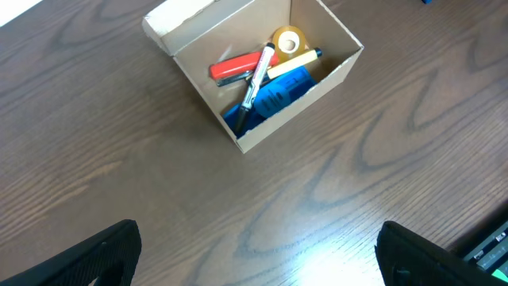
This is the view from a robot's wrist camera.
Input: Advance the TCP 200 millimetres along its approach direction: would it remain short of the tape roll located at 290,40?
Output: yes
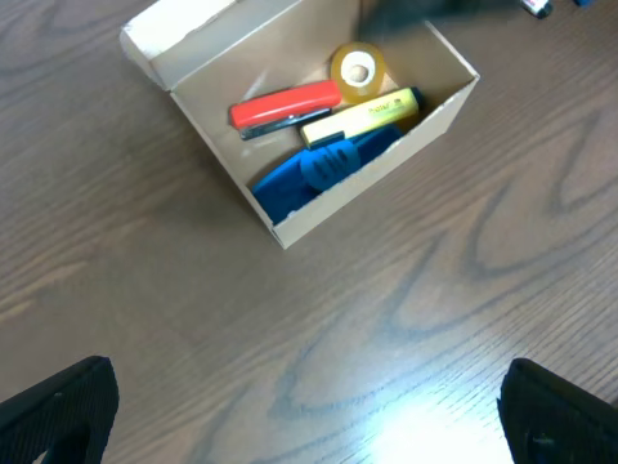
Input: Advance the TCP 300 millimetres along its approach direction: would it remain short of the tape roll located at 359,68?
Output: yes
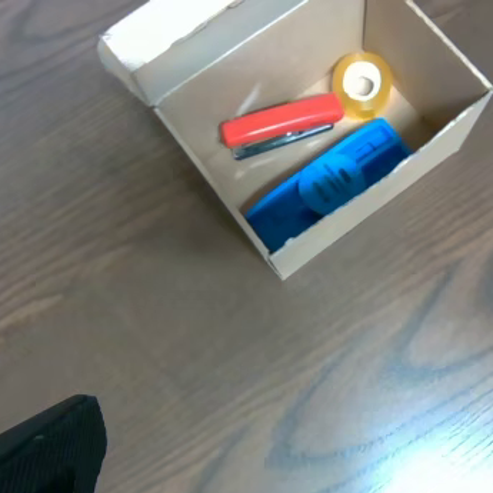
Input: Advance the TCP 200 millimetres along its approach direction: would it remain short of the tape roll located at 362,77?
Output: yes
